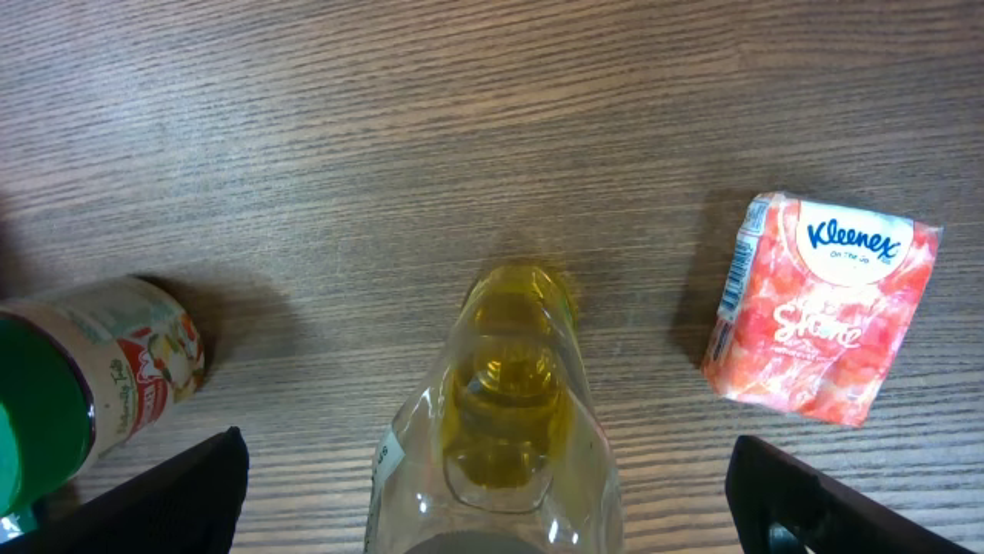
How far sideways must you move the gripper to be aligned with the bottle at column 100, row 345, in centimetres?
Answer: 13.6 cm left.
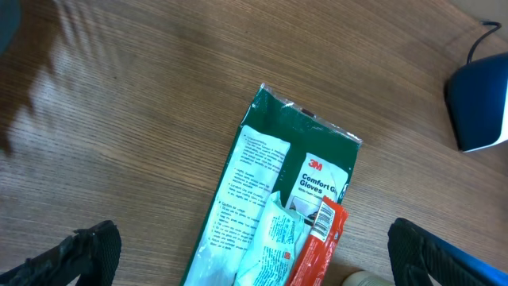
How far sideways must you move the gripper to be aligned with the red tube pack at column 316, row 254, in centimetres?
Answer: 5.2 cm right.
